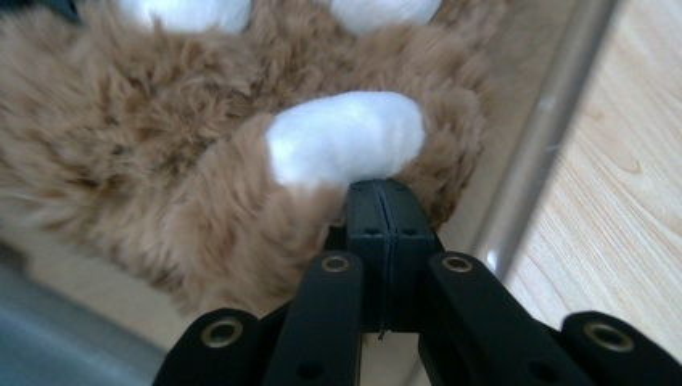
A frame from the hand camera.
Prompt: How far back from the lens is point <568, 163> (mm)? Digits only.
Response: 223

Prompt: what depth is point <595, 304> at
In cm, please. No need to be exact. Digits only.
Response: 21

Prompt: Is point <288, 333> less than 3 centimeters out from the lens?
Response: no

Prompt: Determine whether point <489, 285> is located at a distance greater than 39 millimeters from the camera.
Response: yes

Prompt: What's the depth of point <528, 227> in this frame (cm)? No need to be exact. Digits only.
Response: 21

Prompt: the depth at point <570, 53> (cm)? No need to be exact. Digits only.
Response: 24

